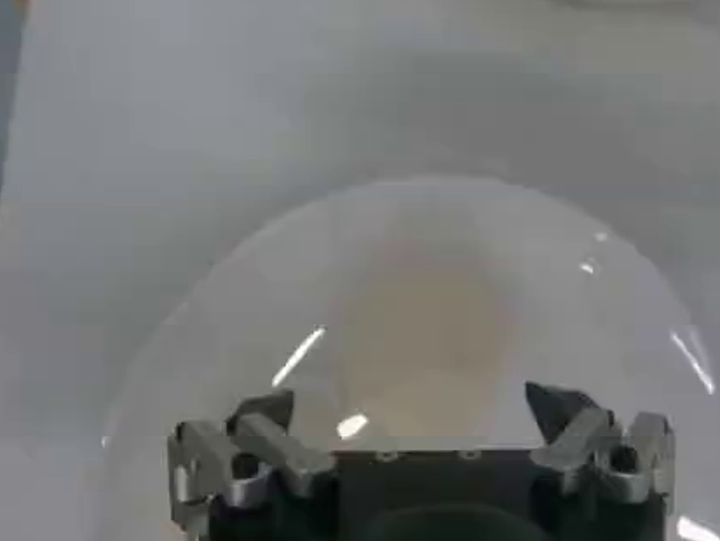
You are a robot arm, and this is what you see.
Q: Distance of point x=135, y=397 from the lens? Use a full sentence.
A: From the lens, point x=135, y=397 is about 9.6in away.
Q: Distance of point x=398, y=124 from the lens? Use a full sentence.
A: From the lens, point x=398, y=124 is about 11.2in away.
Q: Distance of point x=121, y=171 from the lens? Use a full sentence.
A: From the lens, point x=121, y=171 is about 10.4in away.
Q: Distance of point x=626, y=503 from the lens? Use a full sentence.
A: From the lens, point x=626, y=503 is about 4.8in away.
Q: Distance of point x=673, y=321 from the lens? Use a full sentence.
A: From the lens, point x=673, y=321 is about 11.3in away.
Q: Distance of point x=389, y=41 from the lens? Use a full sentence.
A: From the lens, point x=389, y=41 is about 11.2in away.
